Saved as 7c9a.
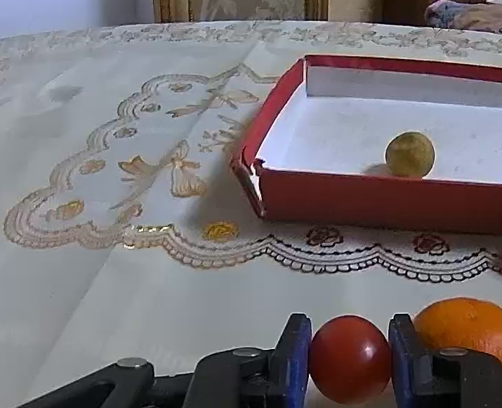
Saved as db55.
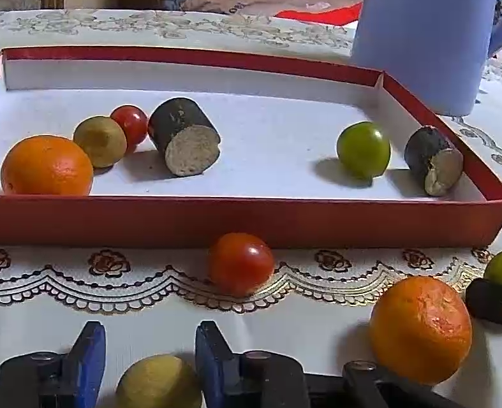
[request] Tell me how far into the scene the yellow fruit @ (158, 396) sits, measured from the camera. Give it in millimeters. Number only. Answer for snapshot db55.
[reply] 125
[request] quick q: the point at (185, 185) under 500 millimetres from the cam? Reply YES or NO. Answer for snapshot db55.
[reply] YES.
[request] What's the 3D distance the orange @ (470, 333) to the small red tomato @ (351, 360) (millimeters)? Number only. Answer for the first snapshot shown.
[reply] 52
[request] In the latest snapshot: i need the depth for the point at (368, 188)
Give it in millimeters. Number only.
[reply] 293
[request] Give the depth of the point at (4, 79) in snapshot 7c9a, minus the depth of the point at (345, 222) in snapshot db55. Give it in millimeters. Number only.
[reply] 323
